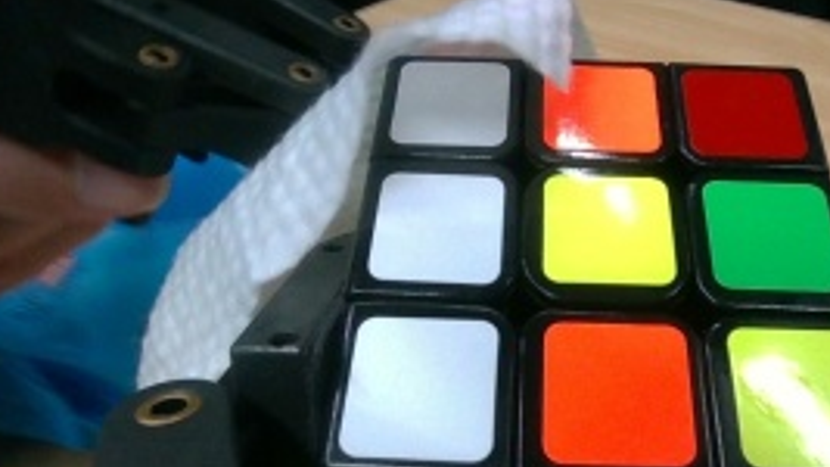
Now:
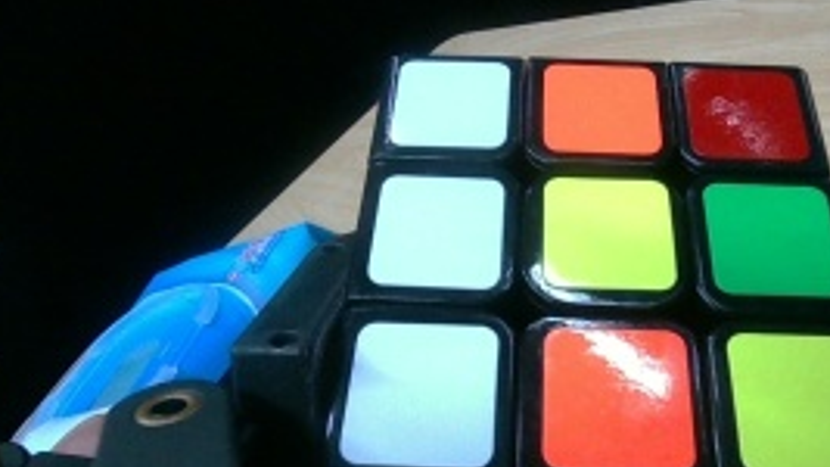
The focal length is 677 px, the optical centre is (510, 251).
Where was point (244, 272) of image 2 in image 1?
hidden
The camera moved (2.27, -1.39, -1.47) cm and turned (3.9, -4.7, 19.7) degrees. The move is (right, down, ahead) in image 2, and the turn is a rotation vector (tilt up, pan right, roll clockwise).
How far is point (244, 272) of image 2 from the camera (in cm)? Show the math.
Same point in image 1: hidden, so can't triangulate
Estimated depth ≈ 33.2 cm
